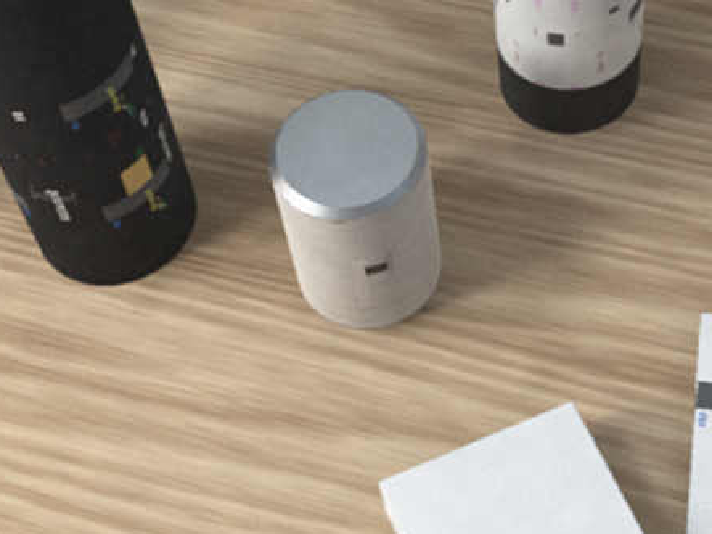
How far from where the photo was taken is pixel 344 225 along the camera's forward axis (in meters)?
0.78

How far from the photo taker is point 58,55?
2.404 feet

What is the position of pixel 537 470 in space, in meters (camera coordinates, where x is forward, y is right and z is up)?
(0.780, 0.082, -0.092)

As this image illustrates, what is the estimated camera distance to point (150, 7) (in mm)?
987

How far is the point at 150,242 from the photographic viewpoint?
0.87m

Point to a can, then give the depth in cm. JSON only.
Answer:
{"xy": [357, 206], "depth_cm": 76.9}

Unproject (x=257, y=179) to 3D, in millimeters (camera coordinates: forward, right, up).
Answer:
(917, -53, 47)

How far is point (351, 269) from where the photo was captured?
31.81 inches

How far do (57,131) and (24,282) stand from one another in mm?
148

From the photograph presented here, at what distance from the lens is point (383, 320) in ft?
2.79

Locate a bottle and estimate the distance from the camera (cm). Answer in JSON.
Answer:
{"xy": [39, 32], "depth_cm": 71.7}

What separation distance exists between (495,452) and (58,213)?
24.1 cm

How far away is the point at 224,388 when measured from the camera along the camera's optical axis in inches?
33.60

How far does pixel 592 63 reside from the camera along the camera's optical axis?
2.819ft
